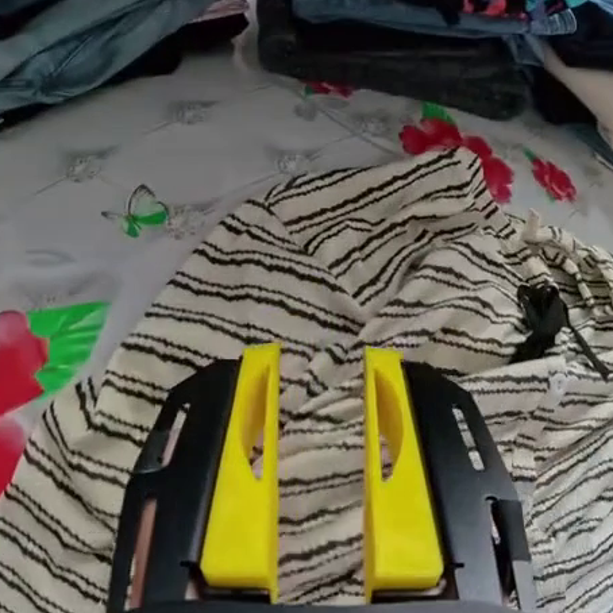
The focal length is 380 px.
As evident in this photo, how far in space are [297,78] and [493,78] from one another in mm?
246

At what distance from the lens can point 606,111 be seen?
39.4cm

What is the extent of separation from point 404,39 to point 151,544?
0.482 metres

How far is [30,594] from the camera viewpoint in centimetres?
14.9

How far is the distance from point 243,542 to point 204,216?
260mm

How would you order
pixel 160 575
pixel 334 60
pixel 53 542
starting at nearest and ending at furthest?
1. pixel 160 575
2. pixel 53 542
3. pixel 334 60

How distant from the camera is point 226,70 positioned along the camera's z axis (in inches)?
14.74

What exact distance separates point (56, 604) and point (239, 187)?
324 millimetres

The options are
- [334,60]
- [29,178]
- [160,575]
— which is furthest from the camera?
[334,60]

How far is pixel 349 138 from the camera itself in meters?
0.359

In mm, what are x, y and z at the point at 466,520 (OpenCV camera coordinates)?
(31, 42, 63)

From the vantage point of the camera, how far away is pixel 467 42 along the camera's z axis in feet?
1.229

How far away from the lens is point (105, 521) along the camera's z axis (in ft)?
0.592

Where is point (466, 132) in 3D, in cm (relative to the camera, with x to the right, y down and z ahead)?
(18.7, -21.2, 41.0)

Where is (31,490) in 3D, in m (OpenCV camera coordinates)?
(-0.171, 0.106, 0.180)

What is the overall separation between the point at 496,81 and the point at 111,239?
0.472 m

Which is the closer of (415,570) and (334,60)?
(415,570)

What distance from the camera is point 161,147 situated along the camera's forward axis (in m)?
0.309

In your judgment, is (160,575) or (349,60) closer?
(160,575)

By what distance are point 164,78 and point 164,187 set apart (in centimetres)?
16.1

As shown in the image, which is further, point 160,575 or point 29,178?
point 29,178

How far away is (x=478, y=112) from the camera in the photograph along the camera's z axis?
0.430 meters

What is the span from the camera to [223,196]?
0.298 metres
